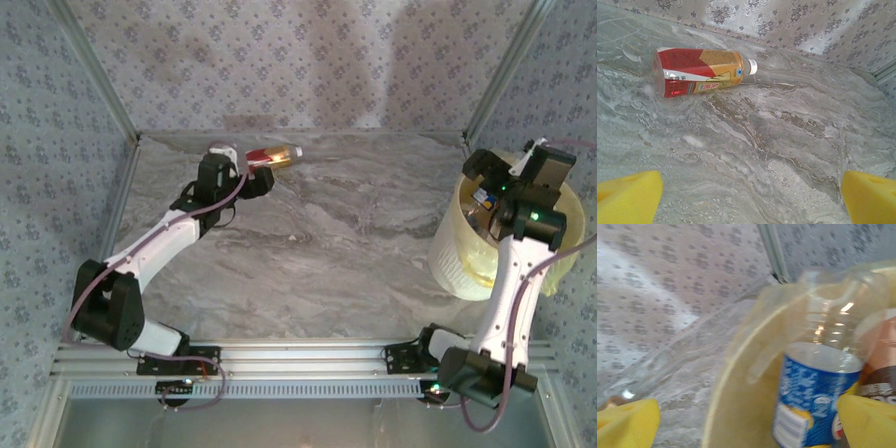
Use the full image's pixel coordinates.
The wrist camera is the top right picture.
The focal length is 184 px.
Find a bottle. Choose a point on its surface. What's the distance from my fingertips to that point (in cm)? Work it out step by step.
Where the fingertips would meet: at (751, 181), depth ≈ 9.3 cm
Bottle: at (700, 72), depth ≈ 27.8 cm
Forward = object depth − fingertip depth = 27.8 − 9.3 = 18.5 cm
Right of the fingertips ≈ -7.5 cm
Down from the fingertips ≈ -9.5 cm
Distance = √(forward² + right² + down²) = √(18.5² + (-7.5)² + (-9.5)²) = 22.1 cm
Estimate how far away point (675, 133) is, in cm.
28.2
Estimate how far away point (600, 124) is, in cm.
24.6
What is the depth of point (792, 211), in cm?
30.4
